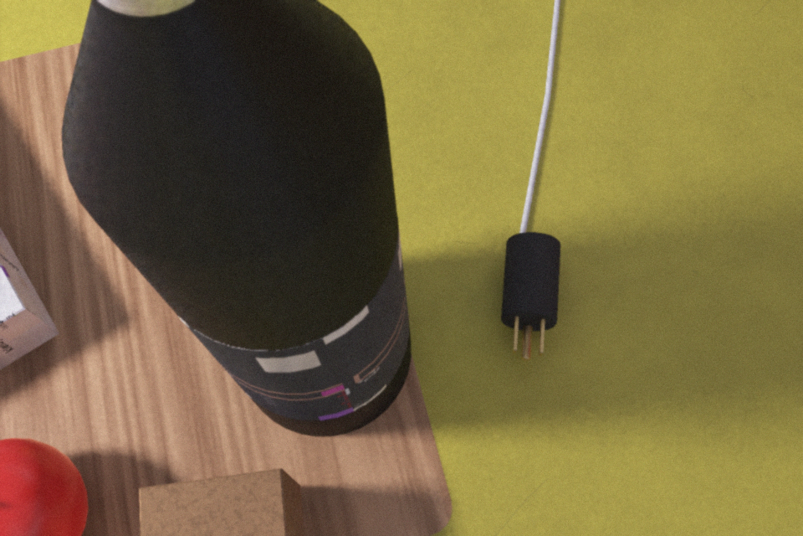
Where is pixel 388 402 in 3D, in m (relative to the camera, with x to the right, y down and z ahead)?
(-0.006, 0.066, 0.438)

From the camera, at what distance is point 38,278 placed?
47.9 cm

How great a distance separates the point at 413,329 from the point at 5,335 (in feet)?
0.661

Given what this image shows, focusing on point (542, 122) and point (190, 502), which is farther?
point (542, 122)

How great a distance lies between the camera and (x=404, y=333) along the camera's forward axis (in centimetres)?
39.3

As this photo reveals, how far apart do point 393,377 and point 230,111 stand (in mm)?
231

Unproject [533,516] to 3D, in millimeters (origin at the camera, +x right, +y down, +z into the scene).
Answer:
(63, 118, 425)

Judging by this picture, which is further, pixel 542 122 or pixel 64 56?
pixel 64 56

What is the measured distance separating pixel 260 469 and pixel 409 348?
0.094m

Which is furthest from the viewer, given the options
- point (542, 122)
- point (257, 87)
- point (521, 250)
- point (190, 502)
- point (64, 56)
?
point (64, 56)

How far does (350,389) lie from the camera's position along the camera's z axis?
0.371 meters

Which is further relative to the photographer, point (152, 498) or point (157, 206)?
point (152, 498)

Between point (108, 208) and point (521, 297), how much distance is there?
9.80 inches

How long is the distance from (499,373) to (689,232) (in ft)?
0.420

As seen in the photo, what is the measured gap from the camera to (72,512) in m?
0.396

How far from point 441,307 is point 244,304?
8.69 inches

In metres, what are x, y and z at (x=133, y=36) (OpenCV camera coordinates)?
(-0.055, -0.048, 0.184)

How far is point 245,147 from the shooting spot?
0.206m

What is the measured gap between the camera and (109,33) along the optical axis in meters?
0.189

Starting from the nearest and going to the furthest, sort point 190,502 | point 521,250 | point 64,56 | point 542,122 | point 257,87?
point 257,87 < point 190,502 < point 521,250 < point 542,122 < point 64,56

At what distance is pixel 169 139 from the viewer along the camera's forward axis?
201 millimetres

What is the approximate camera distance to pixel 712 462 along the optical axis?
43.0 cm

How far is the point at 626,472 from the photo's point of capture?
0.430 metres
